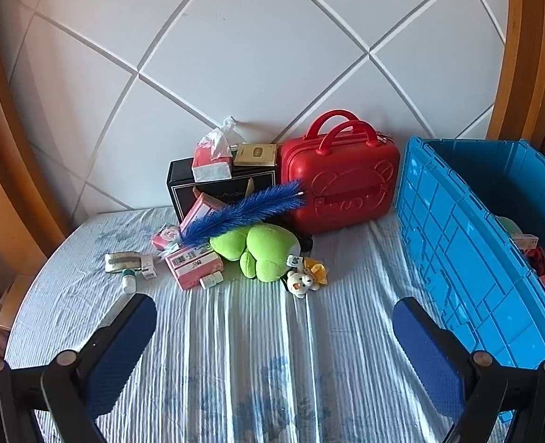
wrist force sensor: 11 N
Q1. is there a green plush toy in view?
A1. Yes, there's a green plush toy.

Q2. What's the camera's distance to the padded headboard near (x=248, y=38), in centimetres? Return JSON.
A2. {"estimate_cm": 58.5}

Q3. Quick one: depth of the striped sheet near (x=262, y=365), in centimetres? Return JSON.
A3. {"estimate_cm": 50.7}

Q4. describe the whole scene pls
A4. A pile of items sits at the back of a surface covered by a light striped sheet, against a white padded panel with diagonal lines. The pile includes a red case, a dark box, plush toys, a blue fuzzy stick and several small boxes. A bright blue bin with a few things inside is on the right, and two dark gripper fingers show at the bottom.

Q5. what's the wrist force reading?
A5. 11 N

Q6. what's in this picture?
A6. A gripper's view of a striped sheet with a red case, a green plush toy, a blue fuzzy duster-like item, some small boxes and a blue bin on it.

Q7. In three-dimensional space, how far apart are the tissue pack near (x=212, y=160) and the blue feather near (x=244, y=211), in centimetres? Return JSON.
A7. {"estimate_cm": 13.5}

